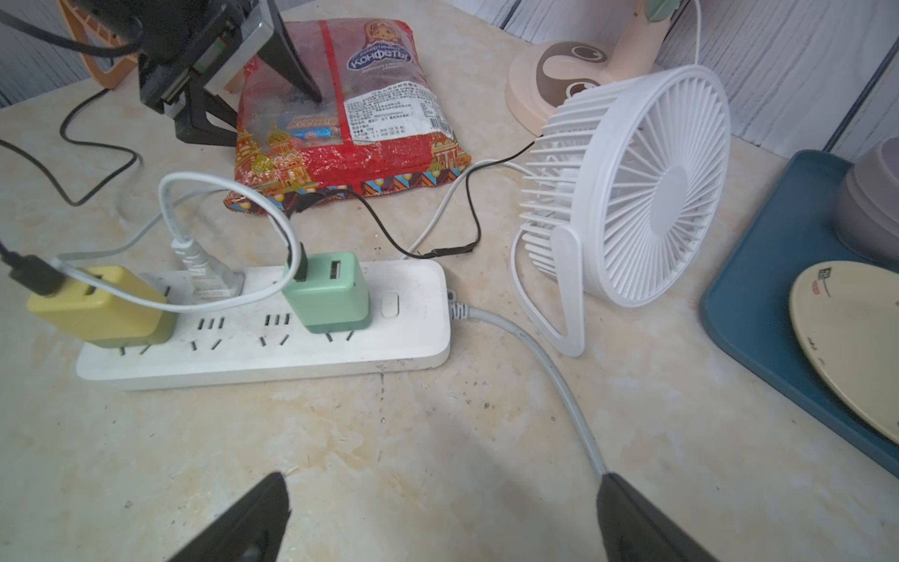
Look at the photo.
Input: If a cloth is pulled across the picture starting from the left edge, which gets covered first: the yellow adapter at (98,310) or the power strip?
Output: the yellow adapter
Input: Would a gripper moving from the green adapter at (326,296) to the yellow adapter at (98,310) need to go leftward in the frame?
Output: yes
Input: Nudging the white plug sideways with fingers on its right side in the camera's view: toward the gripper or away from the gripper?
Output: away from the gripper
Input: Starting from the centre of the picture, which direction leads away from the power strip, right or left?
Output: right
